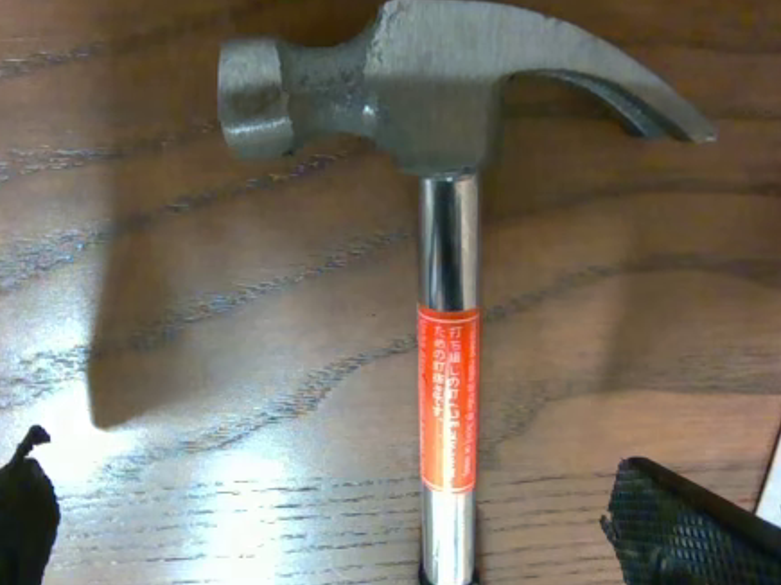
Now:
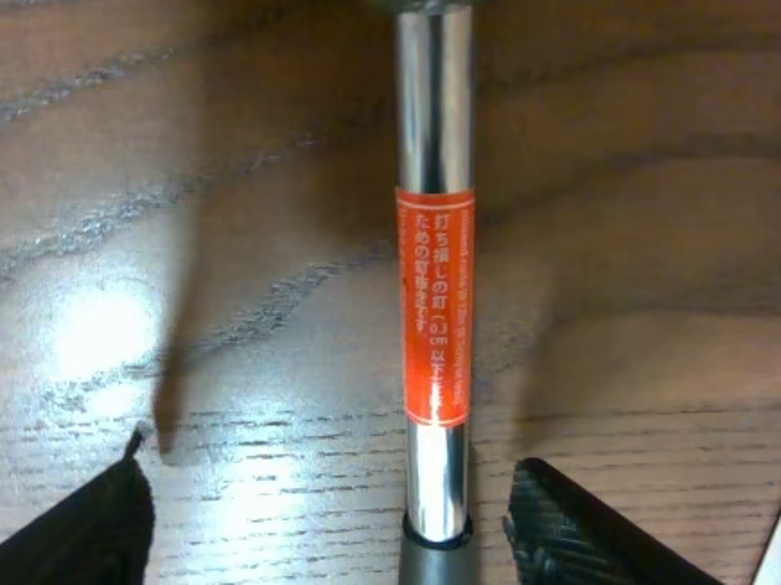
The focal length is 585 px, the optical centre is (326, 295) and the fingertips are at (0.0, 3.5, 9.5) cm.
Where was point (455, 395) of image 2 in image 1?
[465, 467]
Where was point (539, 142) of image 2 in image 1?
[529, 261]
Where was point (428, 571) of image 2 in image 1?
out of view
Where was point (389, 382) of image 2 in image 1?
[405, 453]
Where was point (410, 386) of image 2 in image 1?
[426, 459]
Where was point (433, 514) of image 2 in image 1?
[445, 565]
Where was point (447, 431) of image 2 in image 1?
[458, 497]
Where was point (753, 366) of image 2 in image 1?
[709, 435]
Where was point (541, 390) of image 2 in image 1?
[532, 457]
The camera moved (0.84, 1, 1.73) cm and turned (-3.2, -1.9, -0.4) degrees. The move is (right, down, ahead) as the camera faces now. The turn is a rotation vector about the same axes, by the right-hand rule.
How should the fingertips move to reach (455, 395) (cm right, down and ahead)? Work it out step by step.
In image 1: (465, 467)
Lens distortion: small
Without the rotation = (465, 467) rotated by (3.2, 1.9, 0.4) degrees = (482, 434)
Parallax in y = 434 − 395 = 39 px
Pixels from centre = 434 − 295 = 139 px
Depth = (focal length × move down − pixels from centre × move ahead) ÷ parallax = (585 × 1 − 139 × 1.73) ÷ 39 = (585 − 240.47) ÷ 39 = 344.53 ÷ 39 = 8.8 cm
Right of the camera = (x − centre x) × depth ÷ focal length = (455 − 326) × 8.8 ÷ 585 = 1.9 cm
Down from the camera = (y − centre y) × depth ÷ focal length = (395 − 295) × 8.8 ÷ 585 = 1.5 cm
Offset = (right, down, depth) − fingertips = (1.9, 1.5, 8.8) − (0.0, 3.5, 9.5) = (1.9, -2.0, -0.7) cm
Is that point where the fingertips would close? no
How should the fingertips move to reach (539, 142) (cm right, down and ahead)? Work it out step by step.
In image 1: (529, 261)
Lens distortion: small
Without the rotation = (529, 261) rotated by (3.2, 1.9, 0.4) degrees = (552, 229)
Parallax in y = 229 − 142 = 87 px
Pixels from centre = 229 − 295 = -66 px
Depth = (focal length × move down − pixels from centre × move ahead) ÷ parallax = (585 × 1 − (-66) × 1.73) ÷ 87 = (585 − (-114.18)) ÷ 87 = 699.18 ÷ 87 = 8.0 cm
Right of the camera = (x − centre x) × depth ÷ focal length = (539 − 326) × 8.0 ÷ 585 = 2.9 cm
Down from the camera = (y − centre y) × depth ÷ focal length = (142 − 295) × 8.0 ÷ 585 = -2.1 cm
Offset = (right, down, depth) − fingertips = (2.9, -2.1, 8.0) − (0.0, 3.5, 9.5) = (2.9, -5.6, -1.5) cm
Is that point where the fingertips would close? no
